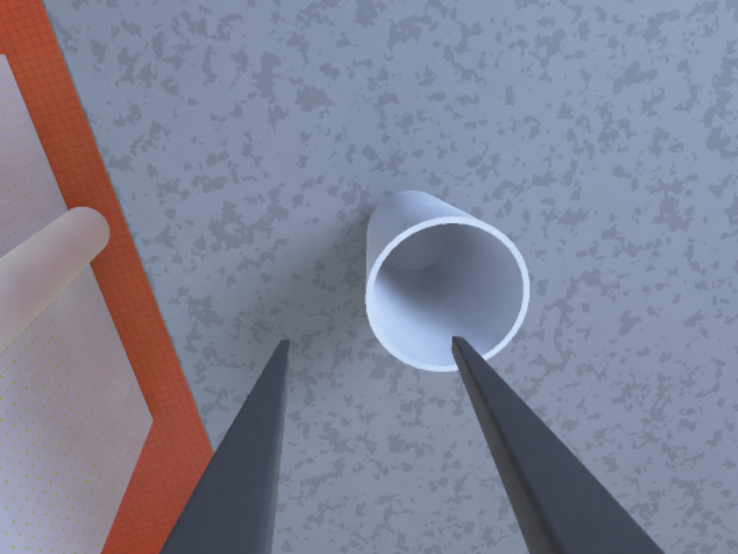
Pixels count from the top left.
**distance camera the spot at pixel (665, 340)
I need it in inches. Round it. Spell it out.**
Eighteen inches

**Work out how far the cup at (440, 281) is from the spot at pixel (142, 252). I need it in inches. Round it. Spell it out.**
Seven inches

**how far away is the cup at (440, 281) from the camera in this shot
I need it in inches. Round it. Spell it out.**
Sixteen inches

